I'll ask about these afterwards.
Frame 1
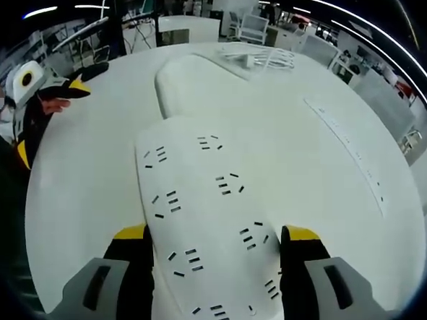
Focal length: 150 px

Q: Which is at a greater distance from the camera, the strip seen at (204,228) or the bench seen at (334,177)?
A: the bench
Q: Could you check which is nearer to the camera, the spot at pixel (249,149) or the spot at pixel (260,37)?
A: the spot at pixel (249,149)
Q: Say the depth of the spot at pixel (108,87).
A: 254 millimetres
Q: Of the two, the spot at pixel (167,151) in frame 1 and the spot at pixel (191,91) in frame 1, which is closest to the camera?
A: the spot at pixel (167,151) in frame 1
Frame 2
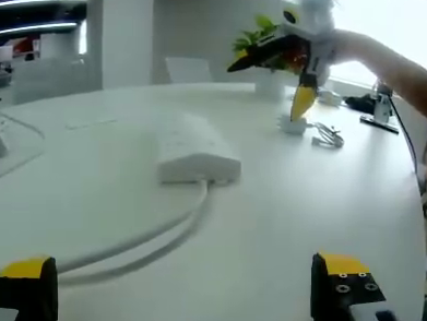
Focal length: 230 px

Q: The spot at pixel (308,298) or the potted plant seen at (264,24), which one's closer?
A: the spot at pixel (308,298)
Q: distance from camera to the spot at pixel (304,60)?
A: 348 millimetres
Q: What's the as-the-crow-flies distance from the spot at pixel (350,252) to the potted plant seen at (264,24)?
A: 977 millimetres
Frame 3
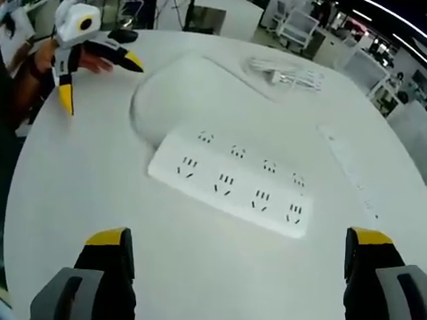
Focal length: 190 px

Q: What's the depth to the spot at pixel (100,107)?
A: 269 millimetres
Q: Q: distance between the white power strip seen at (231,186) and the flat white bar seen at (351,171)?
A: 284 millimetres
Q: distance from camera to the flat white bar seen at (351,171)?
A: 314 millimetres
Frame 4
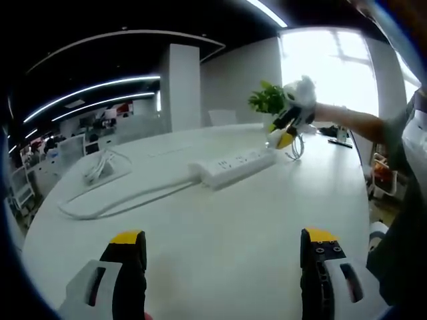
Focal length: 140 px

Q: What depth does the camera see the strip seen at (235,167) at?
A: 251 millimetres
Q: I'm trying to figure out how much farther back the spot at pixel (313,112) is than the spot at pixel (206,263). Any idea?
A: 186 millimetres
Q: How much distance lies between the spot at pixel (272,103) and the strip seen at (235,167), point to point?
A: 773 millimetres
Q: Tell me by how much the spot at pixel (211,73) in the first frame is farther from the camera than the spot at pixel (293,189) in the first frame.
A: 137 millimetres
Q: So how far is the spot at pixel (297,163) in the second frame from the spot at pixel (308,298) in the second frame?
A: 210 millimetres
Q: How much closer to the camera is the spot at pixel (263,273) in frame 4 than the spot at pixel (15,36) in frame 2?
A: 2329 millimetres
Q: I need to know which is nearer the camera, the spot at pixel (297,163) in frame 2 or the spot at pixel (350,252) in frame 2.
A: the spot at pixel (350,252) in frame 2
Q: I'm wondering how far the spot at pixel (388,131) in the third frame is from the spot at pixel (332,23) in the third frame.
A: 4434 millimetres
